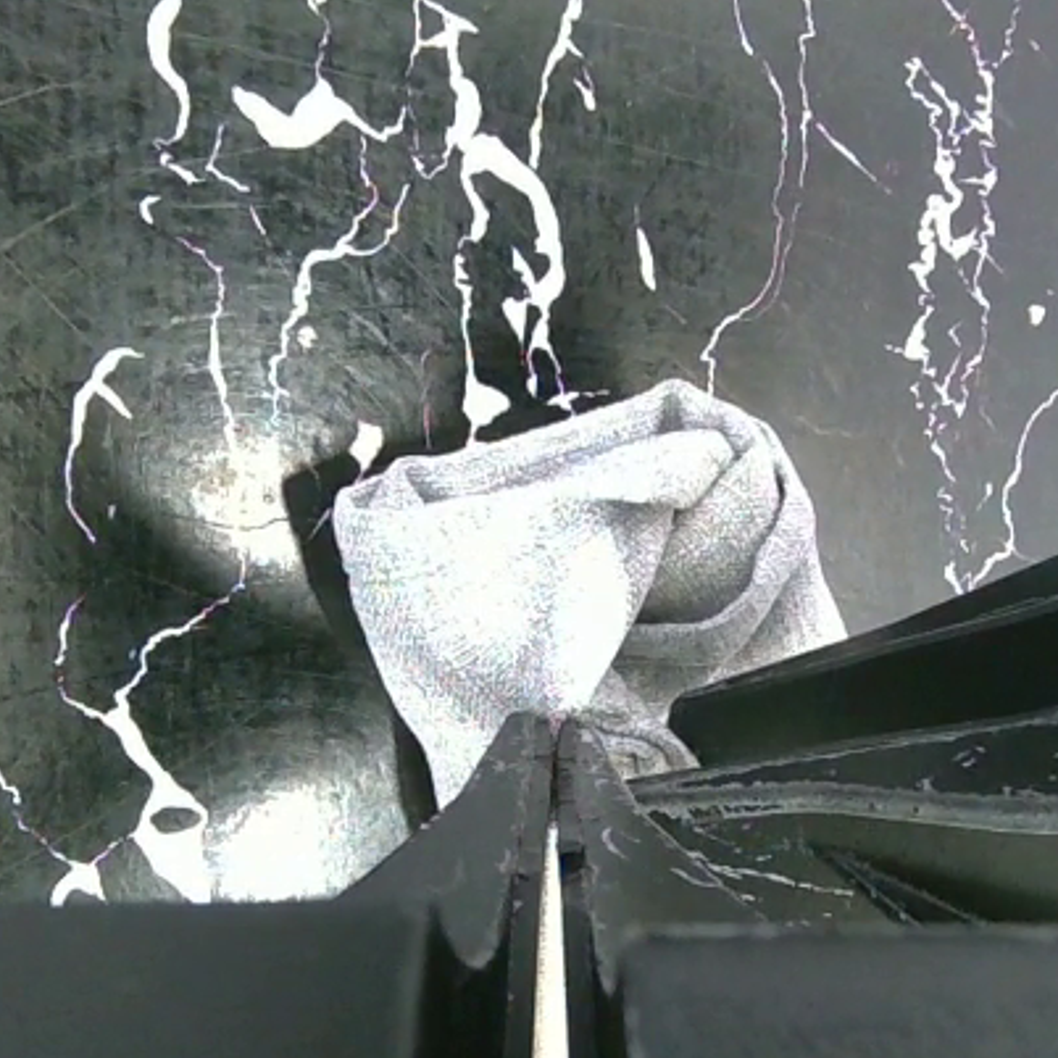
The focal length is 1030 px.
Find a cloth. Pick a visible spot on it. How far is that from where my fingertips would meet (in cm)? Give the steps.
Where the fingertips would meet: at (561, 745), depth ≈ 14.9 cm
Cloth: at (609, 561), depth ≈ 14.6 cm
Ahead = object depth − fingertip depth = 14.6 − 14.9 = -0.3 cm
Right of the fingertips ≈ 0.7 cm
Down from the fingertips ≈ -2.6 cm
Straight-line distance = √(ahead² + right² + down²) = √((-0.3)² + 0.7² + (-2.6)²) = 2.7 cm
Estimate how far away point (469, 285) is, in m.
0.165
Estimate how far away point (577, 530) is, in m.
0.145
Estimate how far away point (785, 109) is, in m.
0.186
